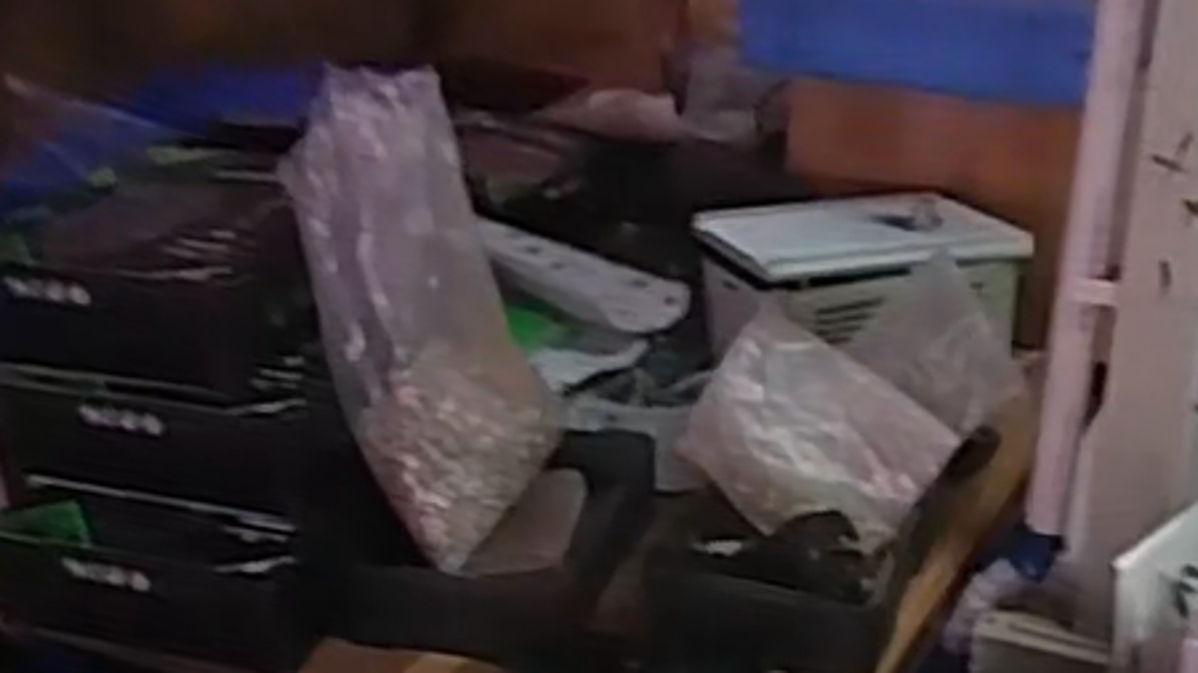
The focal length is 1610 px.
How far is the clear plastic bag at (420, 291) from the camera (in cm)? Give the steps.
Opposite edges: (329, 69), (502, 523)
True size ~ 22.9 cm
Size in the image = sqrt((502 - 329)**2 + (523 - 69)**2) = 486 px
Depth = focal length * true size / size in the image = 1610 * 22.9 / 486 = 75.9 cm
